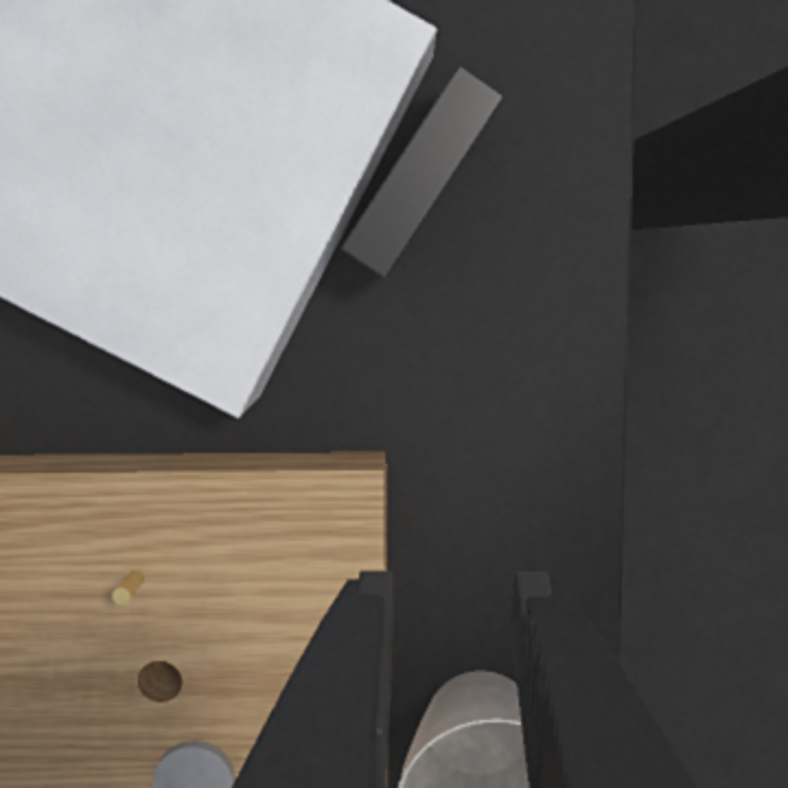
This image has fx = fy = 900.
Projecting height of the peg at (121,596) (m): 0.02
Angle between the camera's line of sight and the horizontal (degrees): 81
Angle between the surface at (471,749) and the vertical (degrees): 90
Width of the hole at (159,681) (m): 0.02
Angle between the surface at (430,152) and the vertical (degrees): 90
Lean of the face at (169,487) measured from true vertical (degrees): 90
